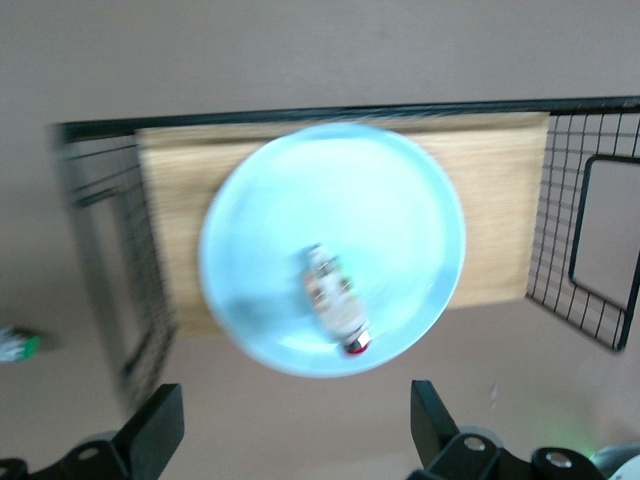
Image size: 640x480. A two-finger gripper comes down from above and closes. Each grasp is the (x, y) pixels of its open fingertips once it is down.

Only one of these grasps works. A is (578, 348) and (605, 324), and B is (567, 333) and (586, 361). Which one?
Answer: A

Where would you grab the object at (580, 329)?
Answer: [[571, 341], [605, 320]]

